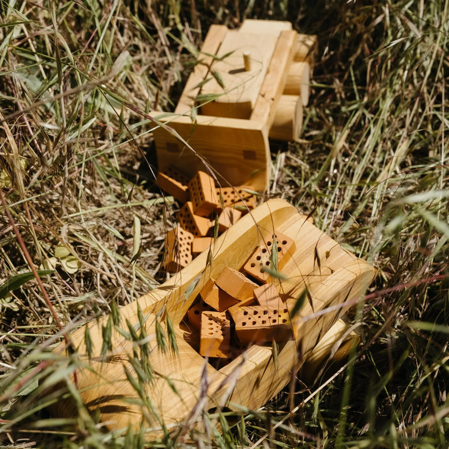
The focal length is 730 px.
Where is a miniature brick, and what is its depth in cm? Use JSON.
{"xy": [262, 324], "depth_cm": 58.7}
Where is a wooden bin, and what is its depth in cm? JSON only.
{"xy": [188, 360], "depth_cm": 59.1}
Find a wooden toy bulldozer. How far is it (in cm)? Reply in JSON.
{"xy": [239, 102], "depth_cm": 77.9}
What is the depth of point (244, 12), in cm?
96.4
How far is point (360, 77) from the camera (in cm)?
90.6
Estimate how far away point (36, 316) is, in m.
0.68
